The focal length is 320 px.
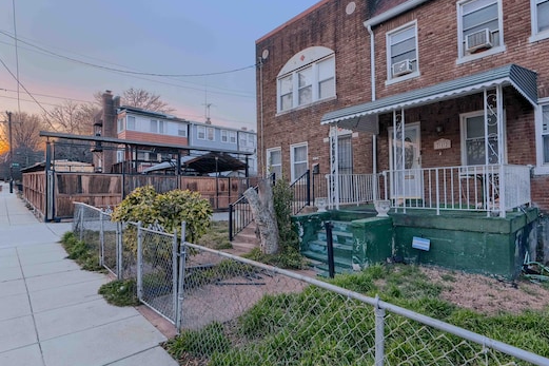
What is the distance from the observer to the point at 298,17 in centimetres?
1223

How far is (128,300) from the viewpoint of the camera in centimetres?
442

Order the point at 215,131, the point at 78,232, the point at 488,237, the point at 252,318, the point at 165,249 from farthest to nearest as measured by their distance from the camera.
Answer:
the point at 215,131, the point at 78,232, the point at 488,237, the point at 165,249, the point at 252,318

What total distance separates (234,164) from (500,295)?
1546 cm

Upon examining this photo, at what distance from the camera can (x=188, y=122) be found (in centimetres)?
3114

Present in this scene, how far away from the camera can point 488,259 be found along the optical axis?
5107 mm

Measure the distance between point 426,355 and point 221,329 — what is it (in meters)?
1.91

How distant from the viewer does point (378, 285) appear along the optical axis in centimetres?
467

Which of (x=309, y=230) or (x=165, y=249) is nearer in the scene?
(x=165, y=249)

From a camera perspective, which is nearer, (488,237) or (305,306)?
(305,306)

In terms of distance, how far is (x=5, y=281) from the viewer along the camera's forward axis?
213 inches

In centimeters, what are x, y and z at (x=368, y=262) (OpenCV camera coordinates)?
(168, 141, 558)

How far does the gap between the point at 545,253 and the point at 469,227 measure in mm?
2546

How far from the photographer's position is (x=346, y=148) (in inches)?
415

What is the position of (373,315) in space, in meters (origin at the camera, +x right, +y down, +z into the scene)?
(1.00, 1.33, 3.11)

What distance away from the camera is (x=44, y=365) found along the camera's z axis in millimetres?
2900

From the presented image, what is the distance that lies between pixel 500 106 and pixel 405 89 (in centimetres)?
388

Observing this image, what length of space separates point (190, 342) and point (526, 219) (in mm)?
6150

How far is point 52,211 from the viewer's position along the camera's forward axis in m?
12.8

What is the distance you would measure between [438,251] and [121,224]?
5.46 m

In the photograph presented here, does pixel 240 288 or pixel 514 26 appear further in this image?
pixel 514 26

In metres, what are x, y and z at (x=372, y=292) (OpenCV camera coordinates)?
(1.27, 1.41, 4.01)

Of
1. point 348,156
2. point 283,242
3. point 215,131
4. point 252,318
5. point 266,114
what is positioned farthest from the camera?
point 215,131
